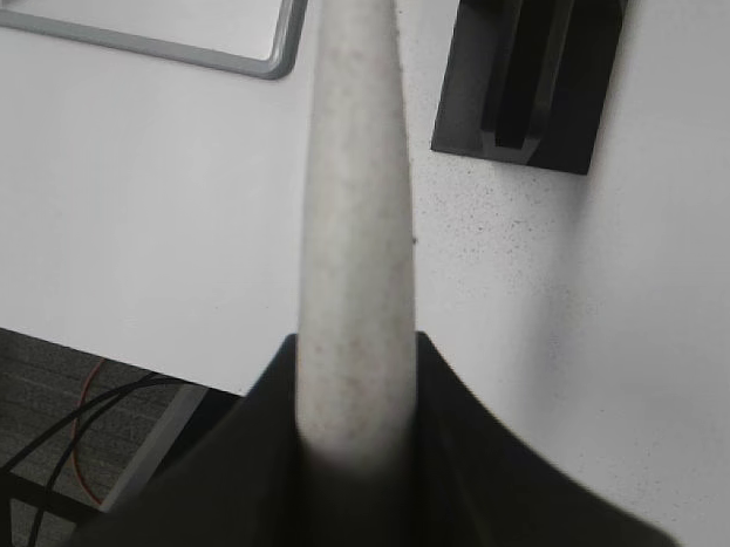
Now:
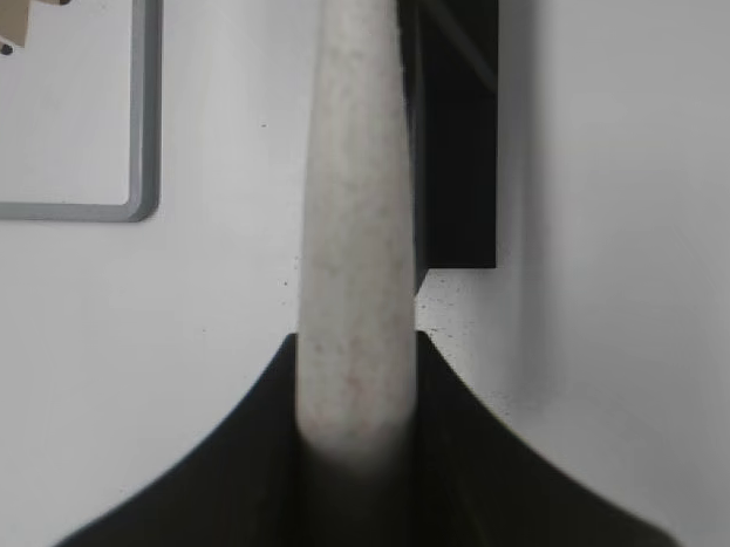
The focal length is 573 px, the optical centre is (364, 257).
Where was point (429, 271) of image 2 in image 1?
[524, 168]
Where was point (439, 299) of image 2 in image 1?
[527, 195]
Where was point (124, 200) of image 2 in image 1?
[267, 56]
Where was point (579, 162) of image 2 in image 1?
[690, 90]
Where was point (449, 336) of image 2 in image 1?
[529, 230]
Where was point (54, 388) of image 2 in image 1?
[175, 211]
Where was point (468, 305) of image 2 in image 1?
[553, 205]
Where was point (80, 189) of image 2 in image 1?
[229, 40]
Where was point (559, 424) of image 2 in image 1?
[612, 326]
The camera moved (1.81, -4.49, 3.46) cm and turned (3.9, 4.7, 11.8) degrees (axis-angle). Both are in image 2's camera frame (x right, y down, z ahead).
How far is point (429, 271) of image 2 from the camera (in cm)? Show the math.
Same point in image 1: (524, 168)
Lens distortion: small
Without the rotation = (524, 168) rotated by (-3.9, -4.7, -11.8) degrees = (456, 183)
Shift in y = 183 - 271 = -88 px
Pixels from centre = 183 - 257 = -74 px
Depth = (focal length × move down - pixels from centre × move ahead) / shift = (573 × (-4.49) - (-74) × 3.46) / (-88) = (-2572.77 - (-256.04)) / (-88) = -2316.73 / (-88) = 26.3 cm
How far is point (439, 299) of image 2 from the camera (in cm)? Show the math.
Same point in image 1: (527, 195)
Lens distortion: small
Without the rotation = (527, 195) rotated by (-3.9, -4.7, -11.8) degrees = (465, 208)
Shift in y = 208 - 299 = -91 px
Pixels from centre = 208 - 257 = -49 px
Depth = (focal length × move down - pixels from centre × move ahead) / shift = (573 × (-4.49) - (-49) × 3.46) / (-91) = (-2572.77 - (-169.54)) / (-91) = -2403.23 / (-91) = 26.4 cm
